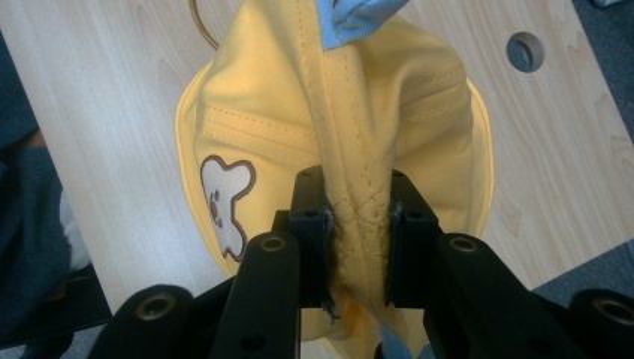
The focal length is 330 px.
As seen in the photo, which lies farther from the camera: the surface at (x=53, y=204) or the surface at (x=269, y=138)? The surface at (x=53, y=204), it's more distant.
What's the camera's distance to the yellow hat at (x=299, y=118)? Measure in cm. Roughly 10.8 centimeters.
Could you estimate how far the surface at (x=239, y=150) is from the camera? Measure in cm. Depth: 11.8 centimeters.
